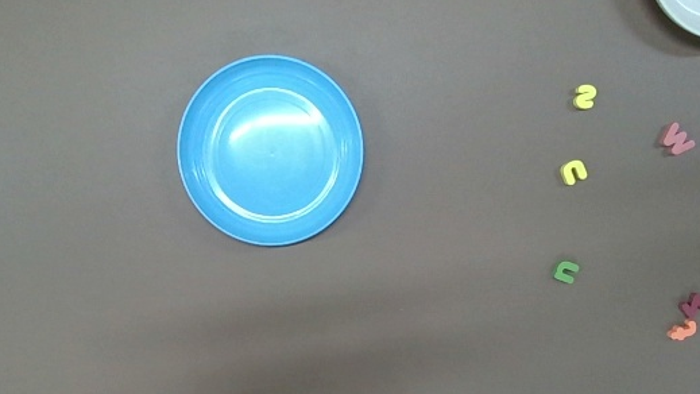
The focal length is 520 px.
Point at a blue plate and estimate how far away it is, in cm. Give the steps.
Location: (271, 138)
Endpoints: (270, 55), (270, 244)
Apparent size = 244 - 55 = 189 px
Real size ≈ 19.7 cm
Depth = focal length × real size / apparent size = 520 × 19.7 / 189 = 54.2 cm
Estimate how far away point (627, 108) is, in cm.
56.6
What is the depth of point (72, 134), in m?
0.572
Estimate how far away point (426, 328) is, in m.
0.613
